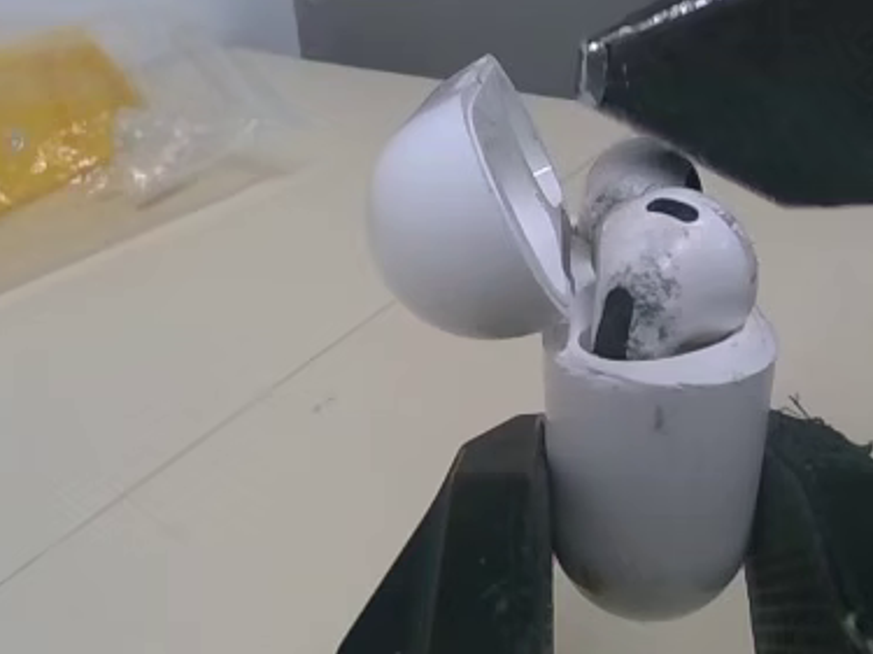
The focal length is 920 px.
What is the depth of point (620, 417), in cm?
7.3
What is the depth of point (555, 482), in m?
0.082
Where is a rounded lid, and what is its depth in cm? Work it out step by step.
Position in the image: (469, 226)
Opposite edges: (417, 114), (520, 333)
Size in the image = sqrt((520 - 417)^2 + (333 - 114)^2) = 242 px
Actual size ≈ 2.0 cm
Distance from the camera = focal length * actual size / size in the image = 920 * 2.0 / 242 = 7.6 cm
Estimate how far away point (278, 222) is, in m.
0.454
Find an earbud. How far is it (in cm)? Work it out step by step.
Position in the image: (676, 261)
Opposite edges: (676, 189), (676, 354)
Size in the image = 354 - 189 = 165 px
Actual size ≈ 1.4 cm
Distance from the camera = focal length * actual size / size in the image = 920 * 1.4 / 165 = 7.8 cm
